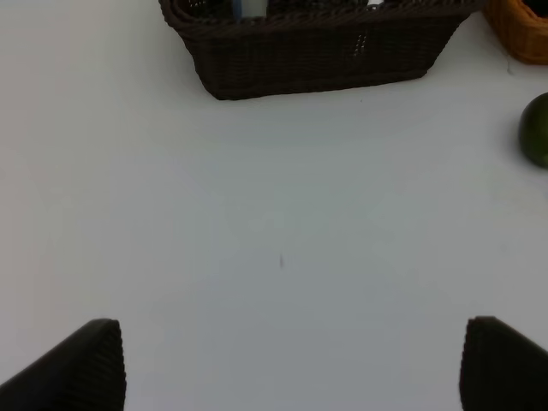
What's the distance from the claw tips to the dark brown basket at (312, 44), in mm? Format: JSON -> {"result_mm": 402}
